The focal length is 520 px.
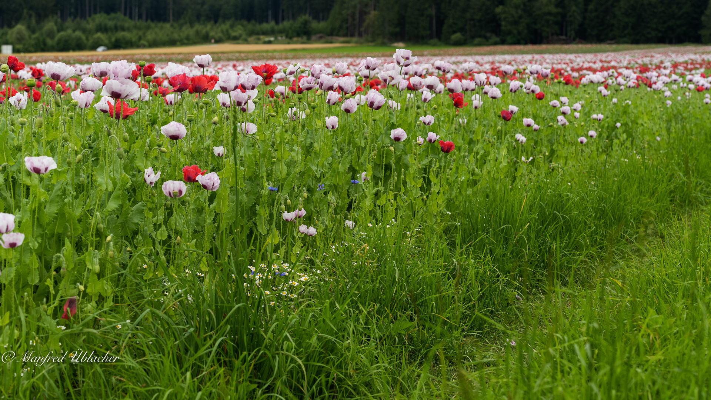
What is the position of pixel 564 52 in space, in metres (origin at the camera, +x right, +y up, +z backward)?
(16.15, 11.43, -39.97)

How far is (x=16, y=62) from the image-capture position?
3076mm

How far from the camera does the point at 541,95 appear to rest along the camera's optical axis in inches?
220

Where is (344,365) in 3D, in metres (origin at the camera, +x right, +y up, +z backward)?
(-0.05, -0.67, -2.08)

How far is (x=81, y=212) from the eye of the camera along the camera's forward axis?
238 centimetres

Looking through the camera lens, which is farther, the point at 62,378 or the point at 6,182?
the point at 6,182

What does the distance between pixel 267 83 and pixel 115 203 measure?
166 cm

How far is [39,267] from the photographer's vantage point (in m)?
2.25

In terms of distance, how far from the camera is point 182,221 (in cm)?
260

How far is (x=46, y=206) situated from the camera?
7.57ft

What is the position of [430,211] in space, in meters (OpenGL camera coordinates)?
(0.50, -0.08, -3.49)

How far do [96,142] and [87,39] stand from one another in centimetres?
6275

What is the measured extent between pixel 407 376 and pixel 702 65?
19.9 m

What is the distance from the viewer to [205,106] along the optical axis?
367 centimetres

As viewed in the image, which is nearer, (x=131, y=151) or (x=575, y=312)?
(x=575, y=312)

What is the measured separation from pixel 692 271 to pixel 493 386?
1.34m

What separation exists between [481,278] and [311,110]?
2.04 meters

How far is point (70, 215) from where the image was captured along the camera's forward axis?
2.28m

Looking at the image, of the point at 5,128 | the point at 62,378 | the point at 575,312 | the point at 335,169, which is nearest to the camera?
the point at 62,378

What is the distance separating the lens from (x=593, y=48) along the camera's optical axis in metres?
44.7

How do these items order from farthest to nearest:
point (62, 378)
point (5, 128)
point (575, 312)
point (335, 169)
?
point (335, 169), point (5, 128), point (575, 312), point (62, 378)

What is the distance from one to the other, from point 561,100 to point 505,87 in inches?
108
